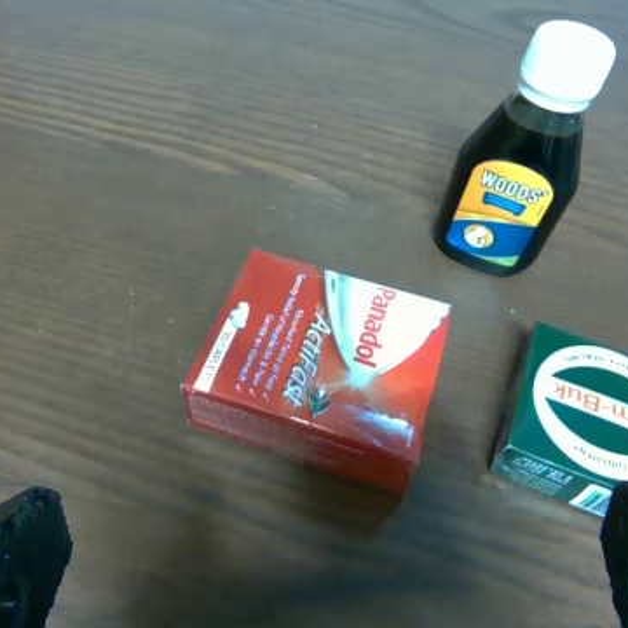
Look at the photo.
Prompt: How wide must the gripper open to fit around the red box near (311, 377)?
Response: 8.2 centimeters

Prompt: What's the z-distance of the smooth white cap near (571, 51) from the camera?
Response: 20.3 centimeters

